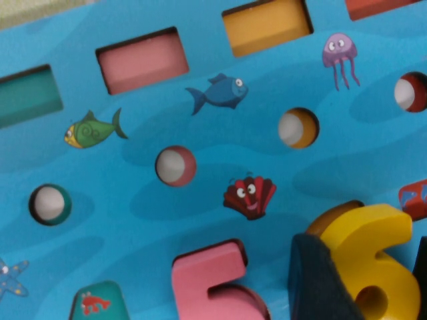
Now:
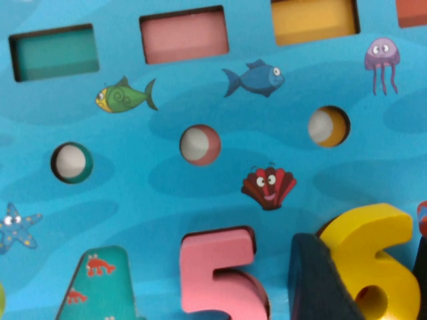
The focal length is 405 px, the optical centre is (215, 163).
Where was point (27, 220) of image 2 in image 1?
[14, 269]
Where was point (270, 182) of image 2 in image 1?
[250, 191]
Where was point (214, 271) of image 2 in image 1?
[208, 289]
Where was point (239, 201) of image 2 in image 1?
[223, 215]
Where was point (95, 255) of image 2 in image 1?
[88, 293]
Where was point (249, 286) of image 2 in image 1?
[247, 299]
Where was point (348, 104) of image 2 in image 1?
[314, 103]
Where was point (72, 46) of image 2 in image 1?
[33, 88]
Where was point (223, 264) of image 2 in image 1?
[216, 281]
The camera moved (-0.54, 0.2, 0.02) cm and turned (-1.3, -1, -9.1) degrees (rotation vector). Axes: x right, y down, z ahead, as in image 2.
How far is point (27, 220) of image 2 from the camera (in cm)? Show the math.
In image 1: (14, 269)
Lens distortion: small
With the camera's turn undone = (14, 269) rotated by (1.3, 1, 9.1) degrees = (10, 226)
Shift in x = 10 − 27 = -17 px
Pixels from centre = 10 − 215 = -205 px
Depth = (focal length × move right − pixels from centre × move ahead) / shift = (405 × (-0.54) − (-205) × 0.02) / (-17) = (-218.7 − (-4.1)) / (-17) = -214.6 / (-17) = 12.6 cm
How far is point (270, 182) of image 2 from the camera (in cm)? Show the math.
In image 1: (250, 191)
Lens distortion: small
With the camera's turn undone = (250, 191) rotated by (1.3, 1, 9.1) degrees = (253, 188)
Shift in x = 253 − 270 = -17 px
Pixels from centre = 253 − 215 = 38 px
Depth = (focal length × move right − pixels from centre × move ahead) / shift = (405 × (-0.54) − 38 × 0.02) / (-17) = (-218.7 − 0.76) / (-17) = -219.46 / (-17) = 12.9 cm
